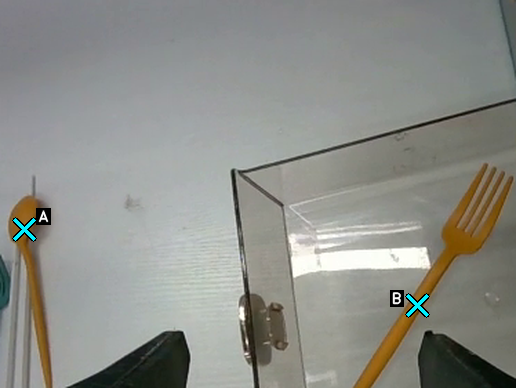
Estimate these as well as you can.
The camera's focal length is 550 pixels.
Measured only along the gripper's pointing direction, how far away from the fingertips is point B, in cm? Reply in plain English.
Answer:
The along-axis distance from the fingertips to point B works out to 14.5 cm.
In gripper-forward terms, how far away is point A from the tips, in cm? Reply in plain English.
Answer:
Point A lies ahead of the gripper tips, along the gripper axis, by 25.3 cm.
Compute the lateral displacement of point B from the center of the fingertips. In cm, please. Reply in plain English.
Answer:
The lateral move that lines the hand up with point B is 7.9 cm right.
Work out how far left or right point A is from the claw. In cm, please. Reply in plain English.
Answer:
The horizontal offset in the image from the tool tip to point A is 24.4 cm left.
